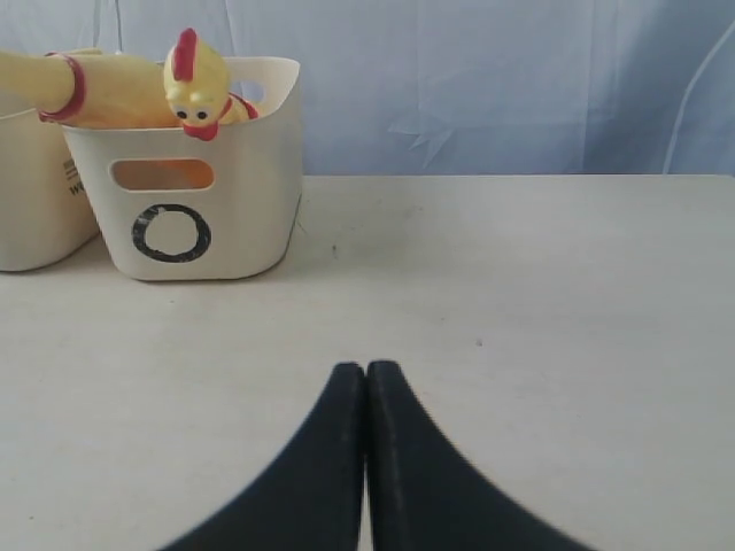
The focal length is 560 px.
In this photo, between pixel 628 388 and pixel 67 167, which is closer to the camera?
pixel 628 388

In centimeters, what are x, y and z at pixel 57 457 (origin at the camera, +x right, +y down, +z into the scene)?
(-18.5, 12.3, 34.2)

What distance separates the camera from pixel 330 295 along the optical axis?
0.48m

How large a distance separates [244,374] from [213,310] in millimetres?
88

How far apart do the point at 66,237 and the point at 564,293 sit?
0.46 m

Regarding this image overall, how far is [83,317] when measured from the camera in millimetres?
464

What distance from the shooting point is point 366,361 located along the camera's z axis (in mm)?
407

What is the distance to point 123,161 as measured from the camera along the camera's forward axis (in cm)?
43.8

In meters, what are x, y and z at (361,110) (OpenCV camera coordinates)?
(-0.008, -0.199, 0.797)

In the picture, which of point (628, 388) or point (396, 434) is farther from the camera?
point (628, 388)

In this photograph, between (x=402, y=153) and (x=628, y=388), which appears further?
(x=402, y=153)

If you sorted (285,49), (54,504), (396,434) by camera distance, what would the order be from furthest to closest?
(285,49) > (54,504) > (396,434)

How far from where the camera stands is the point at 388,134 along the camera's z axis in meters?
0.81

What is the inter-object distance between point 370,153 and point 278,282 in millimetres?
381

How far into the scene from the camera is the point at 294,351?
1.371ft

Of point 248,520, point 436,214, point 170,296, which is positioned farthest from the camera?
point 436,214

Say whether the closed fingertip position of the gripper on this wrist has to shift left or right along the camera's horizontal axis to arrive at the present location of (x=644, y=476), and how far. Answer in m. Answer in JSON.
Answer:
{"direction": "right", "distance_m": 0.155}

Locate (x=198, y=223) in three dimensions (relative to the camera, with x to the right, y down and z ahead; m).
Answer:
(-0.140, -0.024, 0.471)

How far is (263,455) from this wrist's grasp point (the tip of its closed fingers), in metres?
0.24

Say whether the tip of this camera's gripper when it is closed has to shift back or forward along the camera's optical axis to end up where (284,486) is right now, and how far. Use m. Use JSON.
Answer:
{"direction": "back", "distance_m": 0.047}

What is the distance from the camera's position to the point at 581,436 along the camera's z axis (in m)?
0.34

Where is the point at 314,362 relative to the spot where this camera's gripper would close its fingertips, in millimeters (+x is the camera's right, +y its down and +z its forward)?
(-37, 48, 287)

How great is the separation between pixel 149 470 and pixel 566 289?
339 millimetres

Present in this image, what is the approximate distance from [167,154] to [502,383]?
29.5 centimetres

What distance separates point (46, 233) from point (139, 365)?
0.634 feet

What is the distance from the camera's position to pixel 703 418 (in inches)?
13.86

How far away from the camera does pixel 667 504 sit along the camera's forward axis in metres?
0.30
